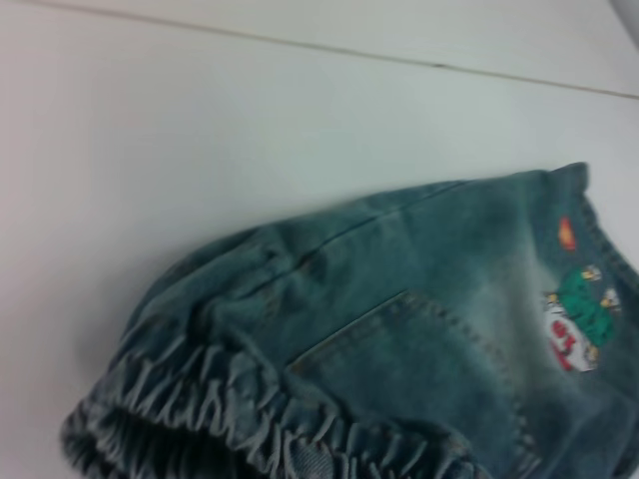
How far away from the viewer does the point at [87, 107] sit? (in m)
0.302 m

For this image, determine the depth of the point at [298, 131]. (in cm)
38.0 cm

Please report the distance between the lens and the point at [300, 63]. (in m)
0.411 m

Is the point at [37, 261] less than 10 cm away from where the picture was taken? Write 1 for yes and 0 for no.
0

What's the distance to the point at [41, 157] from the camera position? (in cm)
27.7 cm

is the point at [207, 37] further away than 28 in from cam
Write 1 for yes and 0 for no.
0

